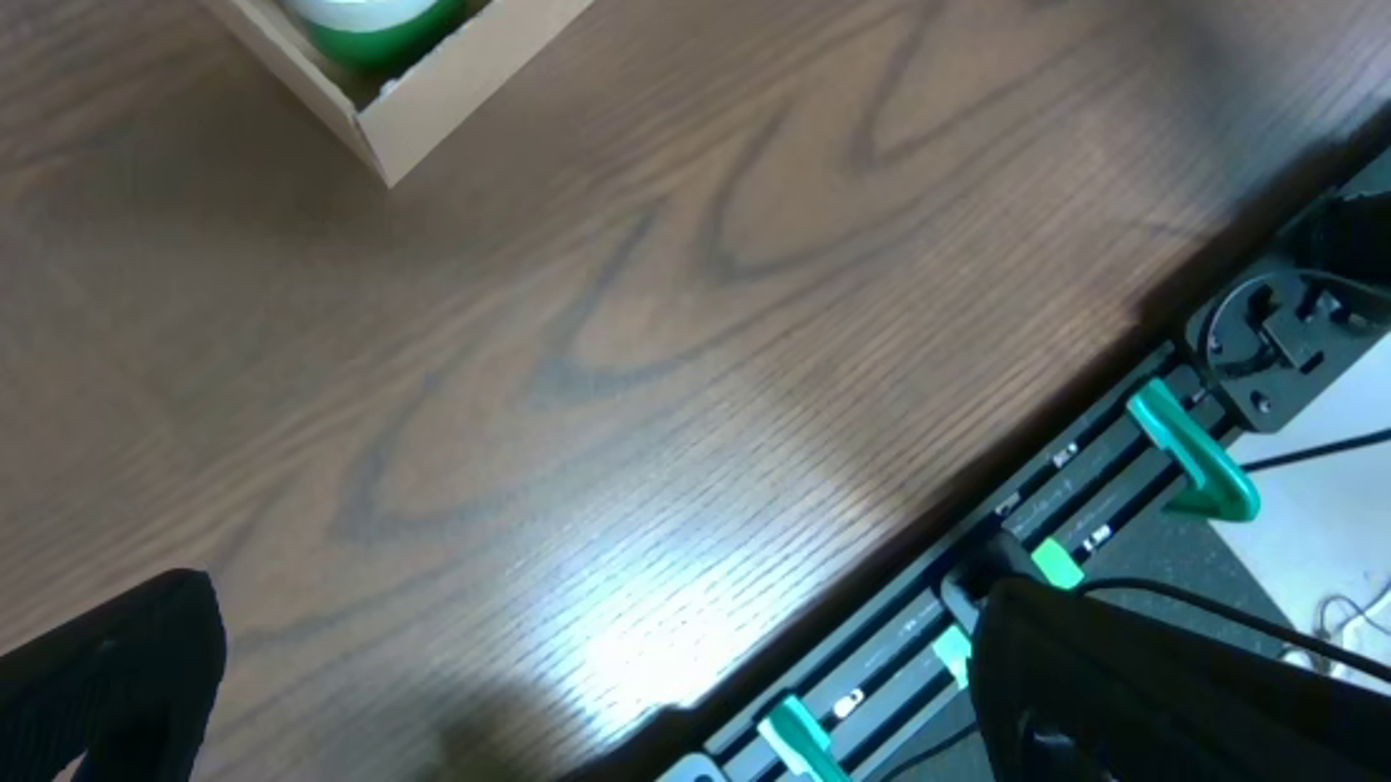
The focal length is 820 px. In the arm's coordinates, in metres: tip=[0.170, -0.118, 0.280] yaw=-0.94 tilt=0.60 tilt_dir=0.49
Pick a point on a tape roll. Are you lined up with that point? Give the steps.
Tape roll: pixel (376, 16)
Going straight down, the gripper lands at: (527, 485)
Offset right in the picture ≈ -0.066 m
Offset up in the picture ≈ 0.191 m
Picture right, in the arm's axes = (cos(yaw), sin(yaw)) = (cos(-0.94), sin(-0.94)) = (0.590, -0.808)
Picture up, in the arm's axes = (-sin(yaw), cos(yaw)) = (0.808, 0.590)
Move = offset right × picture right + offset up × picture up = -0.066 × (0.590, -0.808) + 0.191 × (0.808, 0.590) = (0.115, 0.166) m
Target = tip + move = (0.170, -0.118) + (0.115, 0.166) = (0.285, 0.048) m
Distance to move = √(0.115² + 0.166²) = 0.202 m
Lined up (within 0.02 m)? 0.202 ≥ 0.02, so no
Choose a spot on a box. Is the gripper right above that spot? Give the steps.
Box: pixel (393, 116)
Going straight down, the gripper lands at: (527, 485)
Offset right in the picture ≈ -0.058 m
Offset up in the picture ≈ 0.148 m
Picture right, in the arm's axes = (cos(yaw), sin(yaw)) = (cos(-0.94), sin(-0.94)) = (0.590, -0.808)
Picture up, in the arm's axes = (-sin(yaw), cos(yaw)) = (0.808, 0.590)
Move = offset right × picture right + offset up × picture up = -0.058 × (0.590, -0.808) + 0.148 × (0.808, 0.590) = (0.085, 0.134) m
Target = tip + move = (0.170, -0.118) + (0.085, 0.134) = (0.255, 0.016) m
Distance to move = √(0.085² + 0.134²) = 0.159 m
Lined up (within 0.02 m)? 0.159 ≥ 0.02, so no
